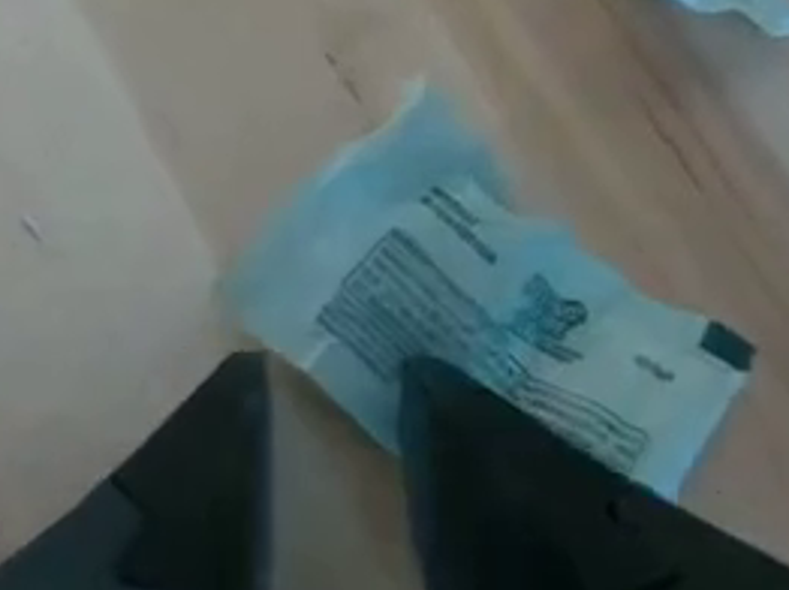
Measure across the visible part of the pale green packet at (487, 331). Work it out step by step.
True size ≈ 5.3 cm
Edges: (305, 186), (679, 484)
Apparent size = √((679 − 305)² + (484 − 186)²) = 478 px
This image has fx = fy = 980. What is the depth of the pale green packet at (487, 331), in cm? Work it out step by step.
Depth = focal length × true size ÷ apparent size = 980 × 5.3 ÷ 478 = 10.9 cm
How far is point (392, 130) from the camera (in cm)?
12.1
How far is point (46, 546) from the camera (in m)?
0.065
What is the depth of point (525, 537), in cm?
6.9
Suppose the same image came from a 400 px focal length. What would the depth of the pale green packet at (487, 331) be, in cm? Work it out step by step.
Depth = focal length × true size ÷ apparent size = 400 × 5.3 ÷ 478 = 4.4 cm
